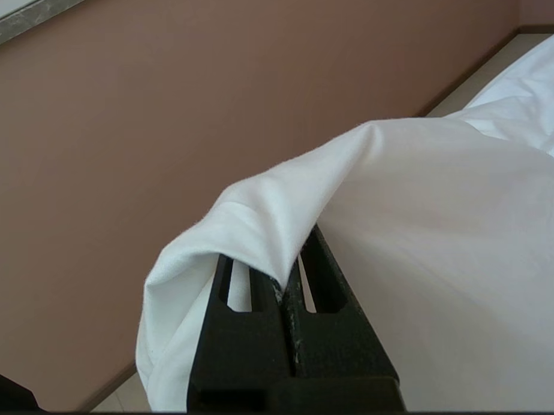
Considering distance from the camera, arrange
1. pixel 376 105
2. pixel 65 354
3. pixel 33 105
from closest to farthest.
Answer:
pixel 33 105
pixel 65 354
pixel 376 105

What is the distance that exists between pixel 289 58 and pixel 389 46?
1.574 ft

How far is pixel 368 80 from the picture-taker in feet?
4.965

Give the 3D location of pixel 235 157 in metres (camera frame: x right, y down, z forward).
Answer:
(-0.137, -0.163, 1.259)

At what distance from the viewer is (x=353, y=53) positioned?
4.674ft

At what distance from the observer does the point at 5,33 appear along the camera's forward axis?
2.552 ft

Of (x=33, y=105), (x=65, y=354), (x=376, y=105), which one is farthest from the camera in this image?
(x=376, y=105)

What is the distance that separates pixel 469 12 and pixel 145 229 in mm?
1643

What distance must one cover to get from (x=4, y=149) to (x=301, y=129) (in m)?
0.908

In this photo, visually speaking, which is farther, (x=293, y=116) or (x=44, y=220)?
(x=293, y=116)

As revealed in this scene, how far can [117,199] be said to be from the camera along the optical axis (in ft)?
3.477

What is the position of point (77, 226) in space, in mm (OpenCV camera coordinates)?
(-547, 51, 1014)

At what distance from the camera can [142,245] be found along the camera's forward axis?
1.150 meters

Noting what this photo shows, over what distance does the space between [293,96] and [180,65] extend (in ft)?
1.366

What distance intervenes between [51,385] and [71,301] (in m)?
0.286

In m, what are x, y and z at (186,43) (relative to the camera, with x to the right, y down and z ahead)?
(-0.251, -0.451, 1.049)

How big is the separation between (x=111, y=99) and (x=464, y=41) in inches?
61.71

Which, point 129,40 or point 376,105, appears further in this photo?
point 376,105

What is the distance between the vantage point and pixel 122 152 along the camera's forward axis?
1030 mm

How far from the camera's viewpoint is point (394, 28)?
151.2cm

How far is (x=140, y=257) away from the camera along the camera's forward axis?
1.157m

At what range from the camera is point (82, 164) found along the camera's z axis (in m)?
0.977
